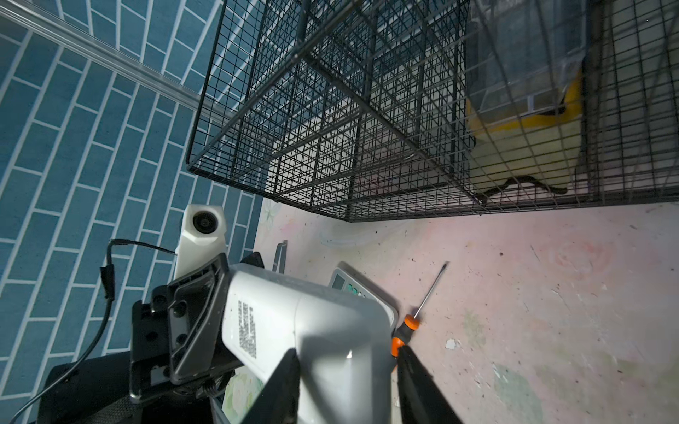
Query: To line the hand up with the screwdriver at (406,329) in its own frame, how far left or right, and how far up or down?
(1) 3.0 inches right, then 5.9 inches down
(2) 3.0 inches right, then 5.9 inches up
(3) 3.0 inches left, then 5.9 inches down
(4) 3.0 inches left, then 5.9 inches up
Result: 1
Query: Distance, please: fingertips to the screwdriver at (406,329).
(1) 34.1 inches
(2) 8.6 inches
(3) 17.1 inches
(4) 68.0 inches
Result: 2
